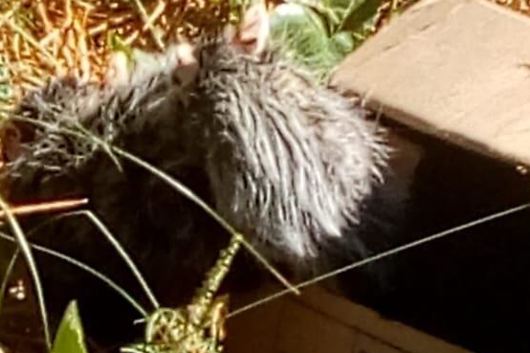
what depth is the gray furry animal at <186, 166> at
No need to be exact. Write numbers in words.
One hundred forty-four centimetres.
Does the gray furry animal at <186, 166> surpass 5.8 centimetres in width?
Yes.
